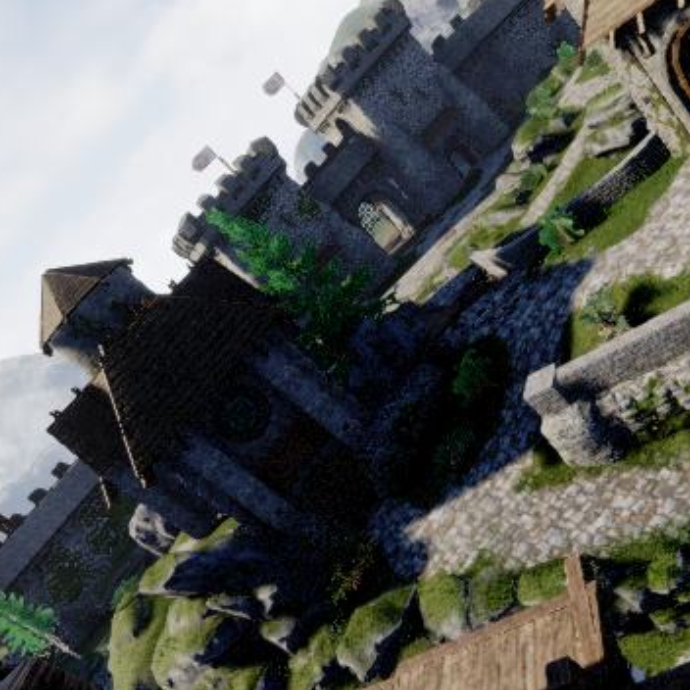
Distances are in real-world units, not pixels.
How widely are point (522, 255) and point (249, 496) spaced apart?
13958 mm

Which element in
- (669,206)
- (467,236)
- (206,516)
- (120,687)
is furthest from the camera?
(467,236)

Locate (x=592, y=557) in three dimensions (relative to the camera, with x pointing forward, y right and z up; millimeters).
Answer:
(14940, 6251, -5377)

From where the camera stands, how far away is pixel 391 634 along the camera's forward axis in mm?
17426

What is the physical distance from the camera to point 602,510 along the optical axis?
15774mm

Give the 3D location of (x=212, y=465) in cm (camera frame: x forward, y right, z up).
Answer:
(2103, -437, -409)

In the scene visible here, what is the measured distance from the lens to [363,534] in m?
22.2

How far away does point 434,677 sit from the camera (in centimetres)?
985

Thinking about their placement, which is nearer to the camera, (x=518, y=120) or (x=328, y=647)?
(x=328, y=647)

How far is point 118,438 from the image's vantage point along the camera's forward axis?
31442 mm

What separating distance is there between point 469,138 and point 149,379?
55082 mm

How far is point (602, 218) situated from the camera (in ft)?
70.8

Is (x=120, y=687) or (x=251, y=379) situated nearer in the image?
(x=251, y=379)

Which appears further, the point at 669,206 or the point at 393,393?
the point at 393,393

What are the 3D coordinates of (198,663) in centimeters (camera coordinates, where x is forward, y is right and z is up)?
(2042, -484, -1065)

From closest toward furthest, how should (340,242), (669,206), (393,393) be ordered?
(669,206), (393,393), (340,242)

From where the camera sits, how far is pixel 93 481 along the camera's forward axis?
57.4 m

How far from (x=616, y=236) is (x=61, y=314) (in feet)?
81.4

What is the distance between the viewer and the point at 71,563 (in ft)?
187

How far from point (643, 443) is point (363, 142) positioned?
2201 inches

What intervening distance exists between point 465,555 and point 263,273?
1352 cm

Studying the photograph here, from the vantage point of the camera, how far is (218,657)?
2042cm

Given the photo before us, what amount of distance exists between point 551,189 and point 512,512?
21.8 metres
